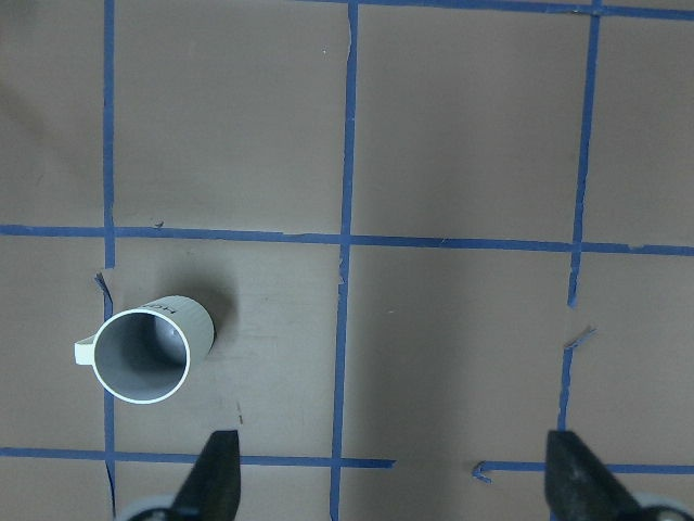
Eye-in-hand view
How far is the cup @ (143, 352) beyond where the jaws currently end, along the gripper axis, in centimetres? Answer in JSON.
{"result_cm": 34.7}
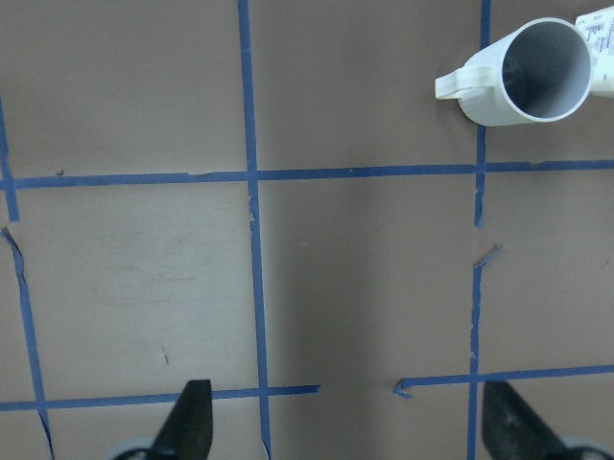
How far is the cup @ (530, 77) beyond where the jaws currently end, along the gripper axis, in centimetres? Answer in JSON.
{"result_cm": 31.1}
